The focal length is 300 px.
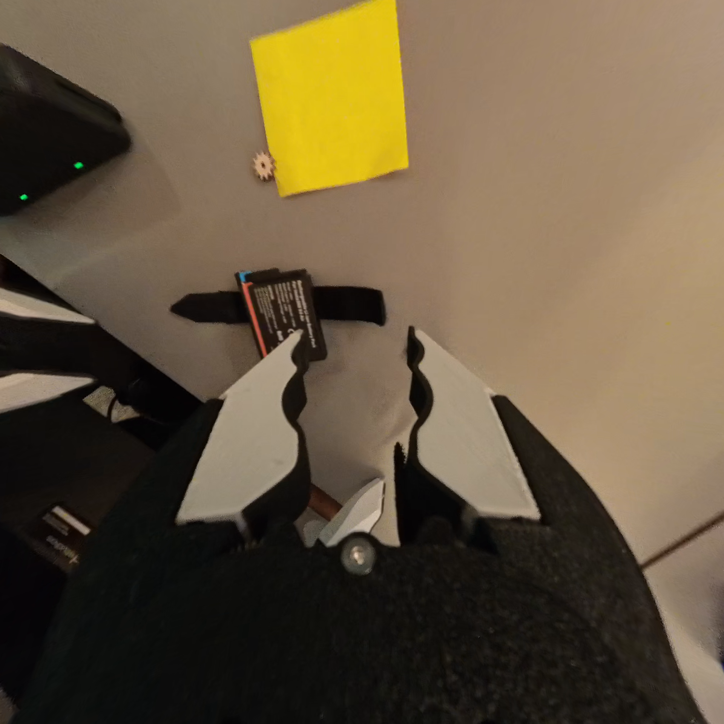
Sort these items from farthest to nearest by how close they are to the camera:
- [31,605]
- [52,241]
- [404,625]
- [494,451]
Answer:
[31,605] > [52,241] > [494,451] > [404,625]

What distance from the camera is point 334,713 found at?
0.121 ft

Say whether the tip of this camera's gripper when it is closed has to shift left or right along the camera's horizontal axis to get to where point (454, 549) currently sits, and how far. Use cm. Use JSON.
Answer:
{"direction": "right", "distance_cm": 1.7}

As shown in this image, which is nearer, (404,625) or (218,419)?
(404,625)

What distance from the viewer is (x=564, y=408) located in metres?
0.185

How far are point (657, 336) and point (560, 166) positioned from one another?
4.14 inches

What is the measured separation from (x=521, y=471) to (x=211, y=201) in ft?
0.716

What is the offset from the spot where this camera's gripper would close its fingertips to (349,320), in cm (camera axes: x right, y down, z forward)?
(-0.7, -1.1, 3.5)

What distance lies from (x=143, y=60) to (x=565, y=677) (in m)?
0.298

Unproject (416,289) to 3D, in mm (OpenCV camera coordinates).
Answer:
(33, -44, 183)

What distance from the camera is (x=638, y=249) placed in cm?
15.7

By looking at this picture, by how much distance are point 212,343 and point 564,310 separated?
0.742 ft

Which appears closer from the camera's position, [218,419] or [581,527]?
[581,527]

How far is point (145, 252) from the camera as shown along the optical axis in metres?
0.207

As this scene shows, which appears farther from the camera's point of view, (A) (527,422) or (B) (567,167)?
(B) (567,167)

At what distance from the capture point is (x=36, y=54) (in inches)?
7.31

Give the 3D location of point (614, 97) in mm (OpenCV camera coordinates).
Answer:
(119, -125, 144)

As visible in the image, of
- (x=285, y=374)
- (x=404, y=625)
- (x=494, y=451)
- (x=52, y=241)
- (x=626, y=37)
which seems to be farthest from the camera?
(x=52, y=241)

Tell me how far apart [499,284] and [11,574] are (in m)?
0.450

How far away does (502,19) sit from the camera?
0.144 metres

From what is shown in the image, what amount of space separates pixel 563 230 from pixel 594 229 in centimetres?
1.5

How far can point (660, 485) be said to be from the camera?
186 mm

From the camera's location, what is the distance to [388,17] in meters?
0.151

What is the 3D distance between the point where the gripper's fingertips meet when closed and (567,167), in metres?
0.134

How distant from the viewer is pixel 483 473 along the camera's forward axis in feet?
0.229

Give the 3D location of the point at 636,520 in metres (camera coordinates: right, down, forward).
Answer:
(0.176, 0.101, 0.195)

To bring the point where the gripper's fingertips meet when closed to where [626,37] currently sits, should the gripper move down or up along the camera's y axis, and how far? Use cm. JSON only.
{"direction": "up", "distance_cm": 13.2}
